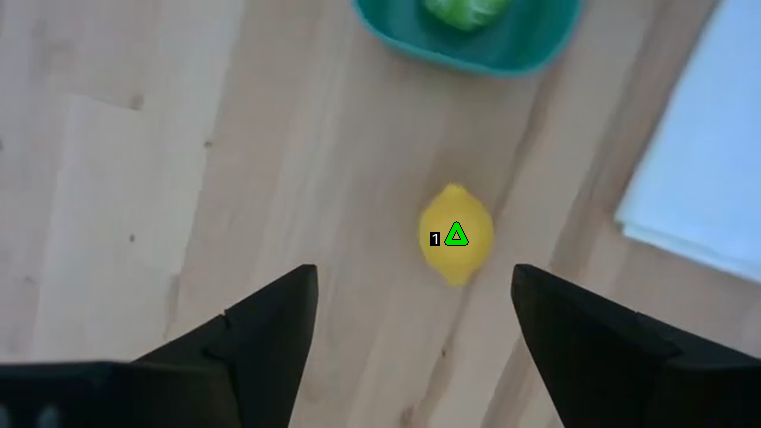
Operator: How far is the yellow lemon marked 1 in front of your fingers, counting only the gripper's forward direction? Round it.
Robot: The yellow lemon marked 1: 4 inches.
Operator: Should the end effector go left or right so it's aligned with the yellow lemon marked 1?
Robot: Pretty sure it's right.
